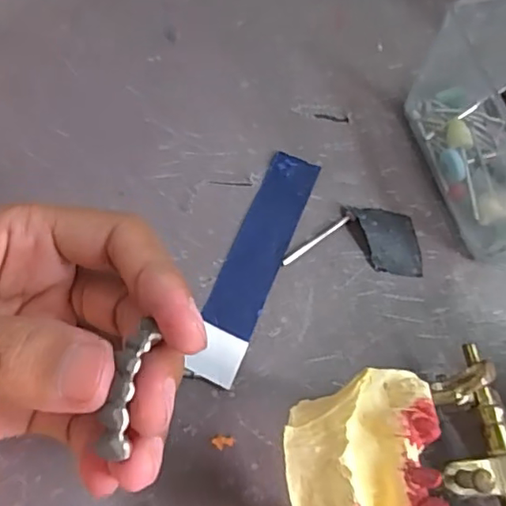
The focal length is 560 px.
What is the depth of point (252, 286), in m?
0.224
